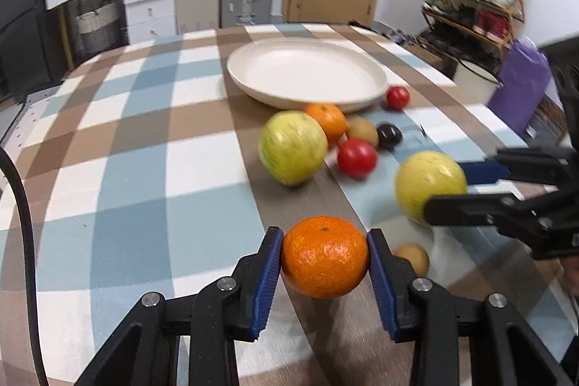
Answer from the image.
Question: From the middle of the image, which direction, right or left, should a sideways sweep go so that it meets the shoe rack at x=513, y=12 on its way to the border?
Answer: right

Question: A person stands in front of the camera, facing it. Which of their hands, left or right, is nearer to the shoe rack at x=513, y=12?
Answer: left

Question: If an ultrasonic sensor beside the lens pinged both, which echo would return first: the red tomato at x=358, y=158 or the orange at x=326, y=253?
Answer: the orange

